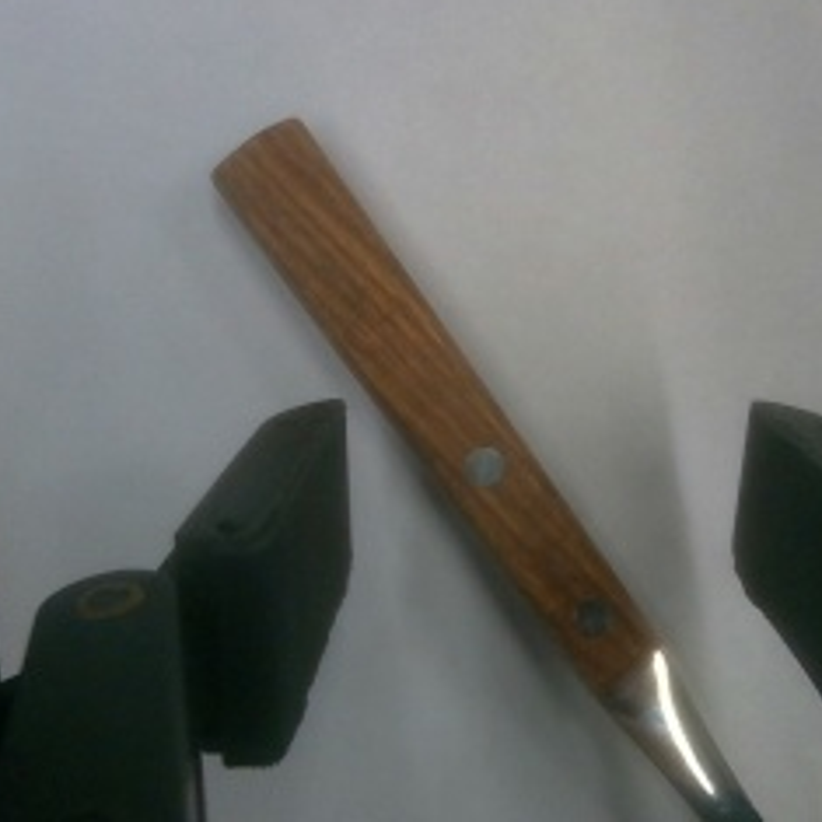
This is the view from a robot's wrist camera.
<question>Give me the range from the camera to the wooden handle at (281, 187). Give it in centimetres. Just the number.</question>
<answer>11.8</answer>
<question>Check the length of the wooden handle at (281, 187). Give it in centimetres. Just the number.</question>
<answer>10.2</answer>
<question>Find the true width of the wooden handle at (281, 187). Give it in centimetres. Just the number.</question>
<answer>1.4</answer>
